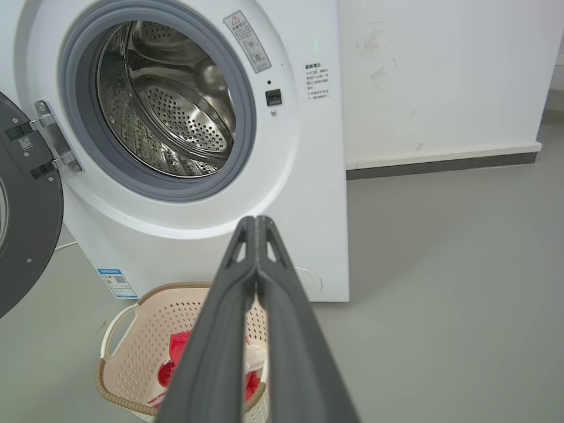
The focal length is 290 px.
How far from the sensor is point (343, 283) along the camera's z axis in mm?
635

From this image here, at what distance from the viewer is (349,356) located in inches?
23.55

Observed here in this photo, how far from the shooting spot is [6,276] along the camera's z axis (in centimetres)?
45.0

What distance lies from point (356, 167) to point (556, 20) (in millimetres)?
675

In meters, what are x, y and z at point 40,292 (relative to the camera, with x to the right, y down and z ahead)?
(-0.799, 0.269, 0.873)

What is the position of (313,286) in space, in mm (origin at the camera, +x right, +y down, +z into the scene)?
(66, 164, 647)

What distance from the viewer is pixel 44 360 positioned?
66.4 cm

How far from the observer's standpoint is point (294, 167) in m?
0.482

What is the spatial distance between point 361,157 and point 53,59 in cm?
93.9

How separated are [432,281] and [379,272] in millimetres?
117

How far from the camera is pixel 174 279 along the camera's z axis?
2.221ft

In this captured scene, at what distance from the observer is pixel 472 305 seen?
0.658 meters

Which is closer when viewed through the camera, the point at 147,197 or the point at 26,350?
the point at 147,197

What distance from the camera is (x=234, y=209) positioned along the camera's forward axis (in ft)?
1.844

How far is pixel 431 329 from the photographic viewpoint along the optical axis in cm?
62.6

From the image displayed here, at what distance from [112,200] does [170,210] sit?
0.129m

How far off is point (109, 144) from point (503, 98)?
3.726 ft

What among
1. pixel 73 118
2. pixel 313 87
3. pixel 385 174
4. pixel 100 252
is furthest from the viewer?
pixel 385 174

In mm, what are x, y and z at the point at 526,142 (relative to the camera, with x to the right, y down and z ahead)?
(811, -230, 1028)

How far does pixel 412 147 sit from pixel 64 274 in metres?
1.295

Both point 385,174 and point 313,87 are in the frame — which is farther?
point 385,174

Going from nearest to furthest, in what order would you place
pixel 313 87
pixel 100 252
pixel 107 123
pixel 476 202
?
pixel 313 87
pixel 107 123
pixel 100 252
pixel 476 202

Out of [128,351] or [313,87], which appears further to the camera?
[128,351]
